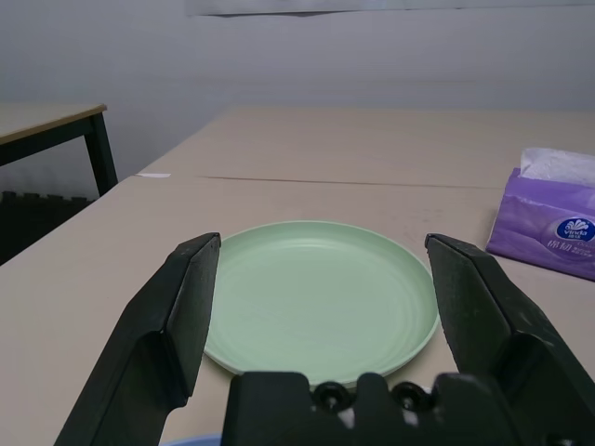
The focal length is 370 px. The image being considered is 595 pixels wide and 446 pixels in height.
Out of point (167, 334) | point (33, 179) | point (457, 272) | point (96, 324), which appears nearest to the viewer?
point (167, 334)

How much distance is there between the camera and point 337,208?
451 mm

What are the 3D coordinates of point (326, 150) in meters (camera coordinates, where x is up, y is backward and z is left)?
(0.136, -0.670, -0.054)

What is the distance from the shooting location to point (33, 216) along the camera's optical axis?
1494 millimetres

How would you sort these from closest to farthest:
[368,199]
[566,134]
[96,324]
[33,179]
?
[96,324], [368,199], [566,134], [33,179]

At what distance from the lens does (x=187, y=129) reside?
5.261ft

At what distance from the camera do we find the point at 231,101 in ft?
5.01

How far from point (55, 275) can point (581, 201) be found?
471mm

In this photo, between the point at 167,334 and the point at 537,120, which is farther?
the point at 537,120

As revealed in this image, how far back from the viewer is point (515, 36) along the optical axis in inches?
50.74

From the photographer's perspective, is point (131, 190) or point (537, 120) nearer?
point (131, 190)

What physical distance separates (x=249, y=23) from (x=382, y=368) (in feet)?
4.80

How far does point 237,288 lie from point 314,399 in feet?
0.81

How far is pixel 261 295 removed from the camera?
291 millimetres

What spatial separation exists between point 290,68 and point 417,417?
1.53 m

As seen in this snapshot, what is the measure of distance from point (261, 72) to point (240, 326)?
1.38m

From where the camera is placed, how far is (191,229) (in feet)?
1.33

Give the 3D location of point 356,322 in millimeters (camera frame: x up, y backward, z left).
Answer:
(-71, -262, -43)

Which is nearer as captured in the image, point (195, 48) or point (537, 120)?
point (537, 120)

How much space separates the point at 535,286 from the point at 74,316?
378 mm

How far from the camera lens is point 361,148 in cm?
68.4

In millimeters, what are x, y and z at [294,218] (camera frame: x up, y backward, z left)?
(7, -427, 4)

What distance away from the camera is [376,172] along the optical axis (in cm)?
56.4
